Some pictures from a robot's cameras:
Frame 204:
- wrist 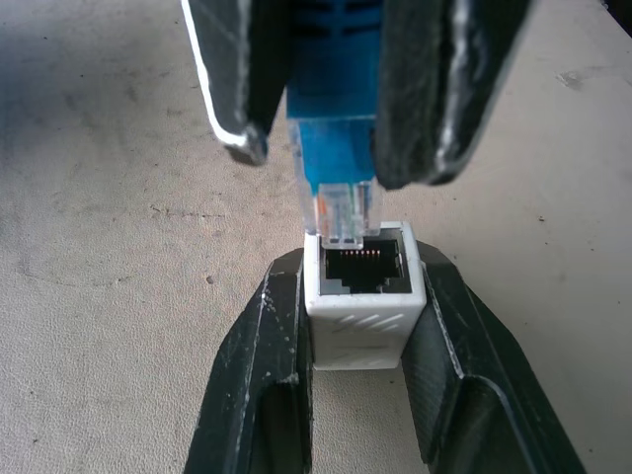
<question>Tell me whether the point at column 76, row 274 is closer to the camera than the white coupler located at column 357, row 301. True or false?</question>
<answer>false</answer>
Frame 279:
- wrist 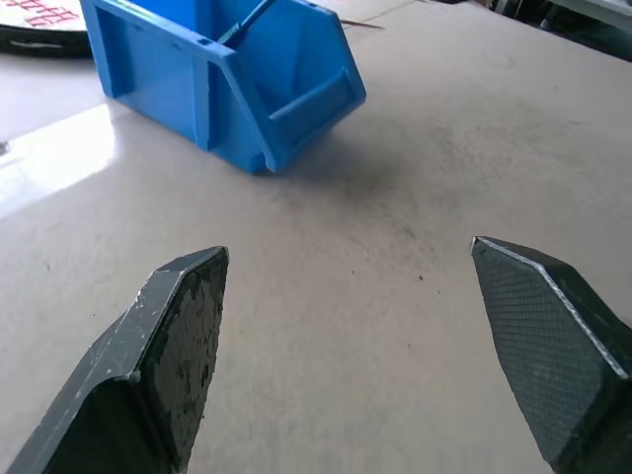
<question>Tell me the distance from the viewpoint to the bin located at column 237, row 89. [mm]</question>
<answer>199</answer>
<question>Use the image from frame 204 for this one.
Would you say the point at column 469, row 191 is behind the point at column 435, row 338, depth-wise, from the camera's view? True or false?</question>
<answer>true</answer>
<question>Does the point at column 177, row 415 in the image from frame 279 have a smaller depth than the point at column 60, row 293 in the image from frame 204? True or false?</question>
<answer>true</answer>
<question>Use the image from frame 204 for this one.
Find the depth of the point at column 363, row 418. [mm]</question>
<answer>79</answer>
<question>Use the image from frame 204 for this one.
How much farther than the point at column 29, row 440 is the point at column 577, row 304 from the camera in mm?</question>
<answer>26</answer>
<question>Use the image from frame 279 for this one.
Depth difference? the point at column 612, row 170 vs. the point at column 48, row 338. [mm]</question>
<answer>184</answer>
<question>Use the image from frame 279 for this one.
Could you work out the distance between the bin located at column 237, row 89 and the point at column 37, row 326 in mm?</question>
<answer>143</answer>
